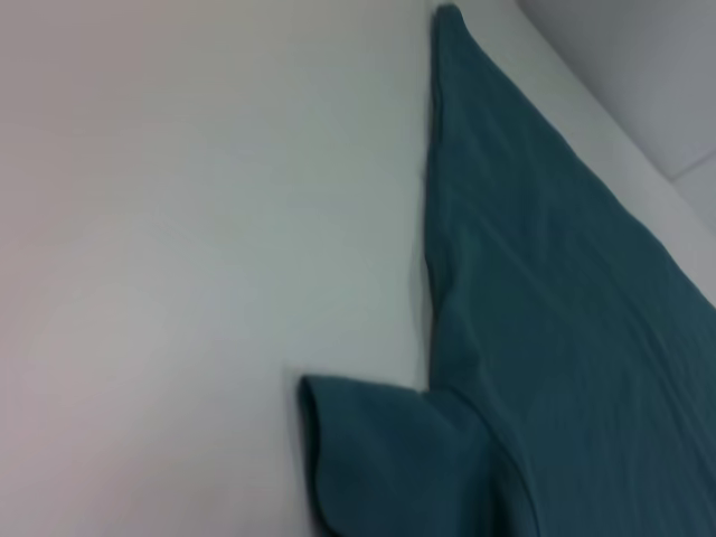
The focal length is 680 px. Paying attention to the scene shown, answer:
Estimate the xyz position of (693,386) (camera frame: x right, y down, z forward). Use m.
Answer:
(0.277, 0.092, 0.557)

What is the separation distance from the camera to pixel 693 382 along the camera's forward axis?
56.4 cm

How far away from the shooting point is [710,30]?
85.0cm

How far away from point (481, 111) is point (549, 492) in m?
0.314

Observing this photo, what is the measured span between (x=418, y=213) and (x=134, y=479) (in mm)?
233

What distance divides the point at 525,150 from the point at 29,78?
1.389 ft

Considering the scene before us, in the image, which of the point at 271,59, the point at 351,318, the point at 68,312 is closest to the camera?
the point at 68,312

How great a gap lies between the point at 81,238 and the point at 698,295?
0.699 meters

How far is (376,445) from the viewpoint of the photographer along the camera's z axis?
0.795 feet

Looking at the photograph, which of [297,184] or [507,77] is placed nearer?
[297,184]

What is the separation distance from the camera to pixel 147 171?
231mm

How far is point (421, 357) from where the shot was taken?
0.965ft

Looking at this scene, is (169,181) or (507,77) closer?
(169,181)

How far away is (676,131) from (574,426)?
723 millimetres

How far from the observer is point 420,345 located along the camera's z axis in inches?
11.76

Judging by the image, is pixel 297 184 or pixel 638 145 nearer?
pixel 297 184

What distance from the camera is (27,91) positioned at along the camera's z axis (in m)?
0.212

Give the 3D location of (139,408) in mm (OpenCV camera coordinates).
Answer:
(-56, 36, 181)

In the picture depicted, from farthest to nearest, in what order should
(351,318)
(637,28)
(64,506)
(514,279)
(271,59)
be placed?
(637,28) > (514,279) > (271,59) > (351,318) > (64,506)

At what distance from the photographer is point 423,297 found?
0.322 metres

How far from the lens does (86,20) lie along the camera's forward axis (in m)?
0.251

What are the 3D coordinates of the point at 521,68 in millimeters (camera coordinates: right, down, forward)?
(176, -211, 706)

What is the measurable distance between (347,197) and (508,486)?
14.5 centimetres
